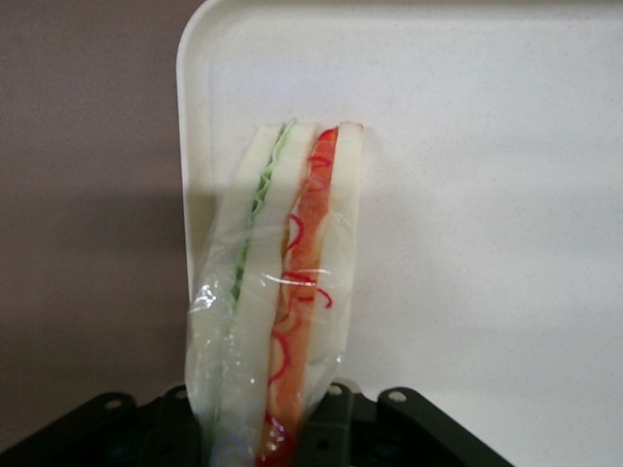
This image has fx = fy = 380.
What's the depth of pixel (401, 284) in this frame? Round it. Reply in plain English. 19 centimetres from the camera.
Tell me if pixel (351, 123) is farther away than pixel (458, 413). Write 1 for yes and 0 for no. 0
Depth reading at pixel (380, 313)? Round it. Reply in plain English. The depth is 19 centimetres.
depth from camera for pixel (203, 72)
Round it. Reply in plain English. Around 17 centimetres.
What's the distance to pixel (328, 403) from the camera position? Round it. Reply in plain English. Depth: 11 centimetres.
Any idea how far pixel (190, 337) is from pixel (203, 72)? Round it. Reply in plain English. Just about 12 centimetres.
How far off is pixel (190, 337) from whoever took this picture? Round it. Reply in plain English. 11 centimetres, roughly.
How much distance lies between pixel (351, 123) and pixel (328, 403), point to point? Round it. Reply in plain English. That's roughly 12 centimetres.
